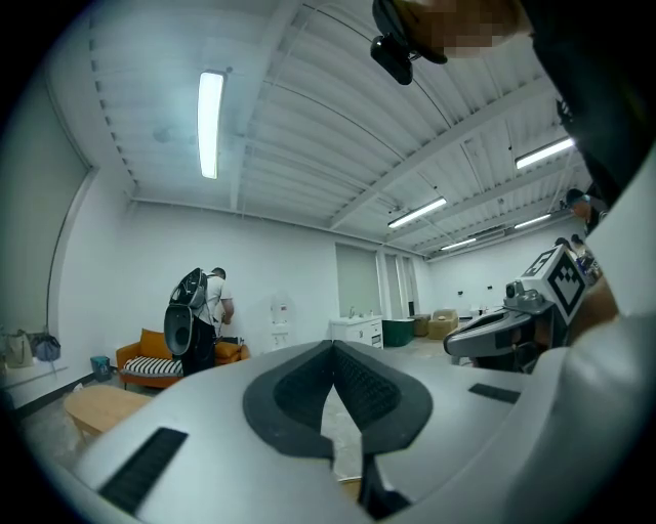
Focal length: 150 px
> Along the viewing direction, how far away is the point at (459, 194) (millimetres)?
approx. 2417 mm
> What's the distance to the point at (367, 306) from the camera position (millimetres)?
approx. 3767 mm
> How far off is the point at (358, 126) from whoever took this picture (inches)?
approx. 53.2 in
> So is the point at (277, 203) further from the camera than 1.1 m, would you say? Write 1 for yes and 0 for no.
1
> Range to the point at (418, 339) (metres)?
approx. 3.479 m
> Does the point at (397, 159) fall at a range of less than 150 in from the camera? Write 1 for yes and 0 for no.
1
